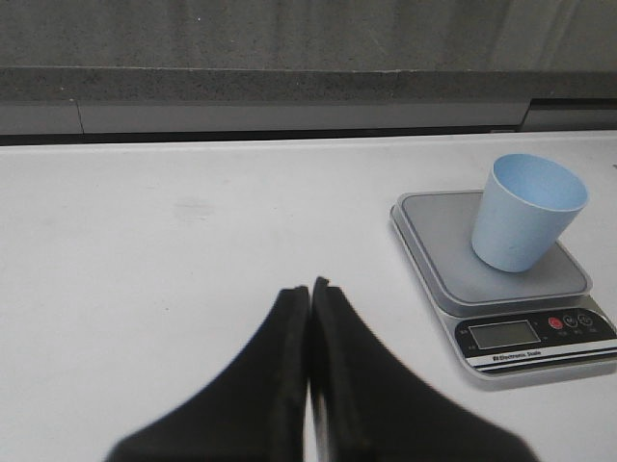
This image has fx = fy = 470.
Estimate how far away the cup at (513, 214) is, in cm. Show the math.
Actual size ≈ 10.1 cm
Endpoints: (479, 257), (557, 163)
Size in pixels = sqrt((557 - 479)^2 + (257 - 163)^2) = 122 px
Distance from the camera = focal length * actual size / size in pixels = 470 * 10.1 / 122 = 38.9 cm
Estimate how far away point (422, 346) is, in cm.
38.5
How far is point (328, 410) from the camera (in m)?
0.081
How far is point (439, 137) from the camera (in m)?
0.637
